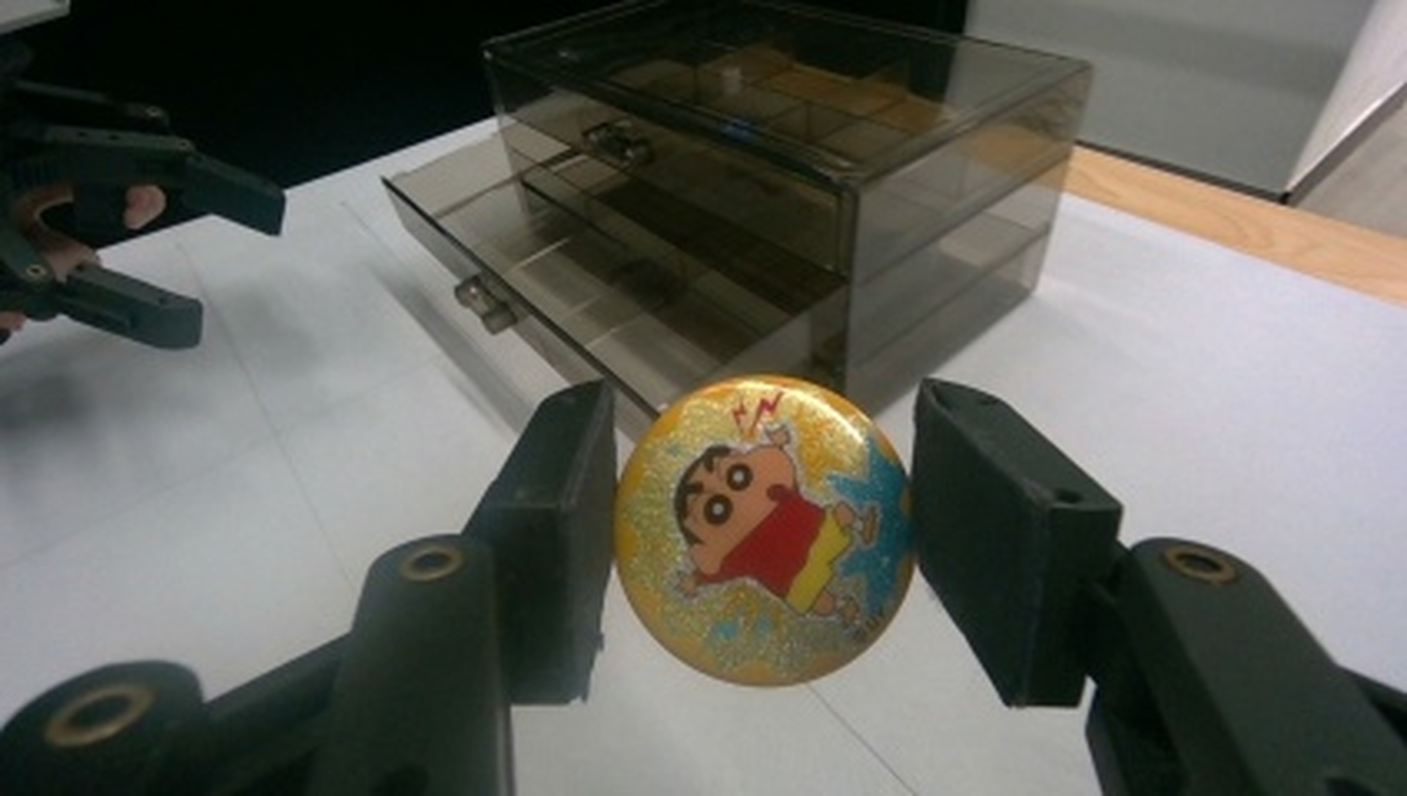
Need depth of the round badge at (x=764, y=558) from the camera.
3 in
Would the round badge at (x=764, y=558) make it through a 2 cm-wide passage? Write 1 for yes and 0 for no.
0
